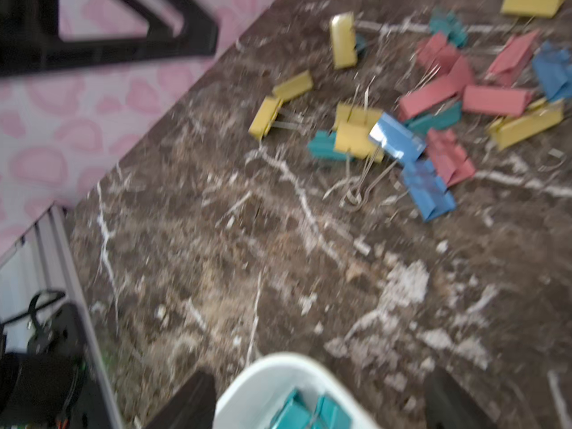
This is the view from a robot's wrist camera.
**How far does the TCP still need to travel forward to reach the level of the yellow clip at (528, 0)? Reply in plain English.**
It's 12.2 inches.

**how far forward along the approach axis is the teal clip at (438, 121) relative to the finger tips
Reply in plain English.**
It's 9.4 inches.

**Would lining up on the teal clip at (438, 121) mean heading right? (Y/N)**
Y.

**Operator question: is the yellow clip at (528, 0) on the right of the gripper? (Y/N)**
Y.

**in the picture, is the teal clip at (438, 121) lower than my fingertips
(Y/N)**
N.

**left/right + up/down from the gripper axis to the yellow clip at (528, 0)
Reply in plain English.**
Move the gripper 8.6 inches right and 5.4 inches up.

